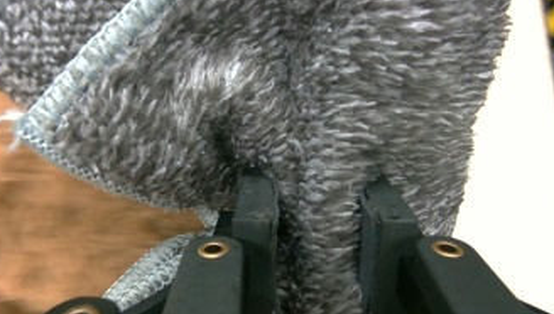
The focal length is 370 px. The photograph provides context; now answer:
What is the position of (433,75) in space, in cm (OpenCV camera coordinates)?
(3.5, -1.8, 8.3)

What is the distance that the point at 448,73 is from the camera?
3.29 inches

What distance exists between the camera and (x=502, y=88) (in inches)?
10.71

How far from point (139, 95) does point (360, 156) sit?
0.054m

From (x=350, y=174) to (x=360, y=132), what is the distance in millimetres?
10

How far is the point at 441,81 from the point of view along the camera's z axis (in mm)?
84

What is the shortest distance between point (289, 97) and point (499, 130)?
221 millimetres

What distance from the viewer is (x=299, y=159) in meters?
0.091

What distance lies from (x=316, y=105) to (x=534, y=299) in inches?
7.76

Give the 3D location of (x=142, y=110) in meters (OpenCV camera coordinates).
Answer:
(-0.032, -0.011, 0.088)

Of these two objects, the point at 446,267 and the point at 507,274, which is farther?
the point at 507,274

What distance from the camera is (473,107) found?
0.092 m

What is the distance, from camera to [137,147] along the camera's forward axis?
0.090 meters

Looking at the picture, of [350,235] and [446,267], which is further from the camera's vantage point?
[350,235]

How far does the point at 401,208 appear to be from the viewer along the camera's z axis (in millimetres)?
80

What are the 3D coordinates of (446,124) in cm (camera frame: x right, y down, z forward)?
(4.2, -0.8, 9.0)

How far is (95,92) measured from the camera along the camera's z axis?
0.084 m

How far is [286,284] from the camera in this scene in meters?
0.094

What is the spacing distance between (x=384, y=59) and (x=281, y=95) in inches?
1.01

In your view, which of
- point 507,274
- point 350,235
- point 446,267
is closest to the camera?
point 446,267

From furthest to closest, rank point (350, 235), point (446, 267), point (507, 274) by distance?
point (507, 274), point (350, 235), point (446, 267)

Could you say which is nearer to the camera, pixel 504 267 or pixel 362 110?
pixel 362 110
